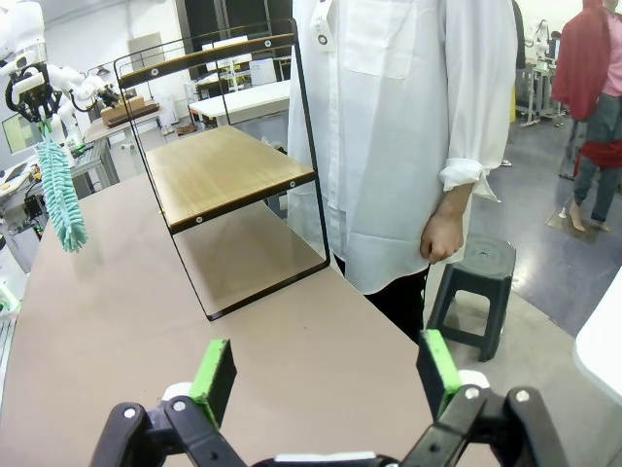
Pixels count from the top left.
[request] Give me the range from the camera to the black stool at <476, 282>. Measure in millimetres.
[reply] 1146 mm
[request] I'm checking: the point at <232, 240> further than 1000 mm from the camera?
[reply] no
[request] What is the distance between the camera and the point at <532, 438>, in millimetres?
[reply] 67 mm
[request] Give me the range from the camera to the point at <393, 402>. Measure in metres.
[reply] 0.343 m
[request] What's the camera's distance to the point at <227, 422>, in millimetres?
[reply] 345 mm
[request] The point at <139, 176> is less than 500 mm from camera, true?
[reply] no
